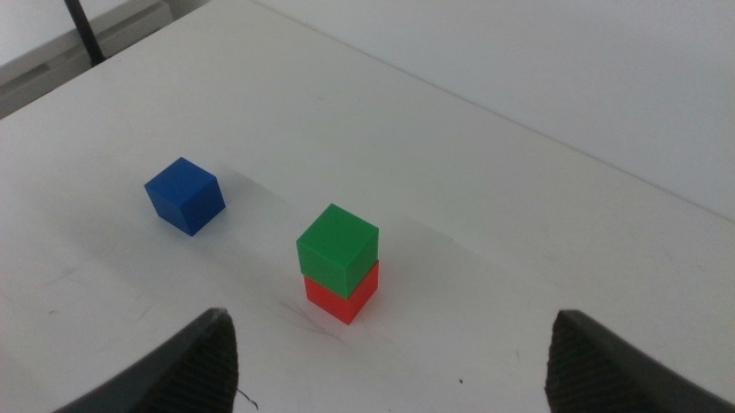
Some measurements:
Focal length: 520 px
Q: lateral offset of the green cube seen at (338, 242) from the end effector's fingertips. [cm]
3.0 cm left.
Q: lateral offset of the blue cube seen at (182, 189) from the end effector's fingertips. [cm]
19.0 cm left.
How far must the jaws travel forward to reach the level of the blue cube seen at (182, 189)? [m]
0.386 m.
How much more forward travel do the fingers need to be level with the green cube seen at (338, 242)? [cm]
28.8 cm.
